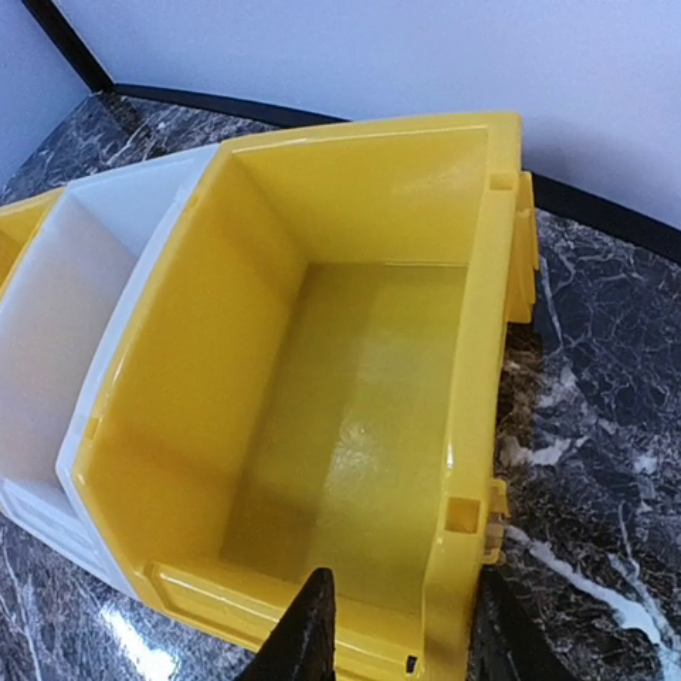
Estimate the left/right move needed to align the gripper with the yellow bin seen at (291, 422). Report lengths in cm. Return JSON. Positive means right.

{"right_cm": -4.7}

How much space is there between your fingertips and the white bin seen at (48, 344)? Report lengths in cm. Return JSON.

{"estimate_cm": 22.1}

